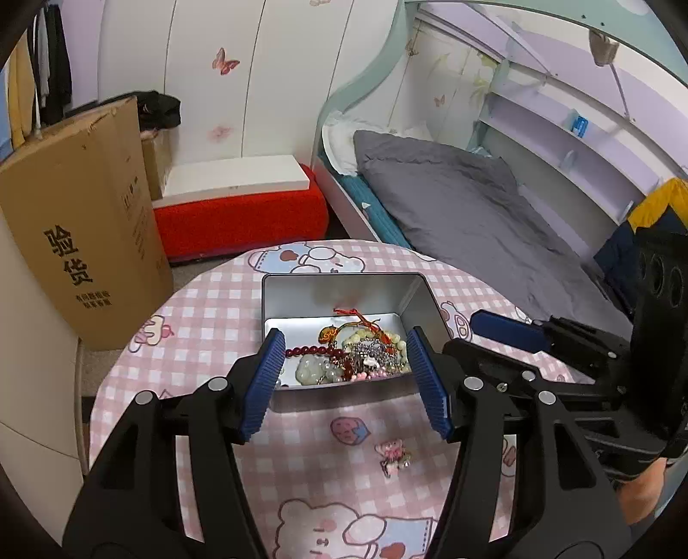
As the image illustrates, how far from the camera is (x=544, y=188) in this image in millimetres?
1233

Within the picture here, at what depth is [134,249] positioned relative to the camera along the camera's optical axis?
0.56 meters

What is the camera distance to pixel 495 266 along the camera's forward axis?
2.454ft

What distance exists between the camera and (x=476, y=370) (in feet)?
0.37

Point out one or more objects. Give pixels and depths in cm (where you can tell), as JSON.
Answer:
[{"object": "round table", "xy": [207, 327], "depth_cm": 22.1}, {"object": "red knotted cord", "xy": [361, 318]}, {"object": "jewelry", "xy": [353, 357], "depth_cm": 22.1}, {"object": "silver tin", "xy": [344, 286], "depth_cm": 22.8}]

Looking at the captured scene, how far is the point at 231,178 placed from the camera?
3.286ft

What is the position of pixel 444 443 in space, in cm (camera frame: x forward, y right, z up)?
(18.5, 8.7, -15.8)

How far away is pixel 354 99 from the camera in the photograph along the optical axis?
114.6 cm

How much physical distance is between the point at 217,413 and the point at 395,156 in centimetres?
119.2

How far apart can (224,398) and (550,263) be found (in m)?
1.14

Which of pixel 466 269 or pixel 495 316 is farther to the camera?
pixel 466 269

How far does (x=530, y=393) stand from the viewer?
0.08 metres

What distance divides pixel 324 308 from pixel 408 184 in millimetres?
848

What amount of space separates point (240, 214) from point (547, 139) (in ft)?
5.53

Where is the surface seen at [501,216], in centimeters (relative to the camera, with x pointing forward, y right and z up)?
(98.6, 66.5, 20.3)

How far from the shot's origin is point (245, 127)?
3.497 feet

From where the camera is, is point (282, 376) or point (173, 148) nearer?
point (282, 376)

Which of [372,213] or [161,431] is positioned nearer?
[161,431]
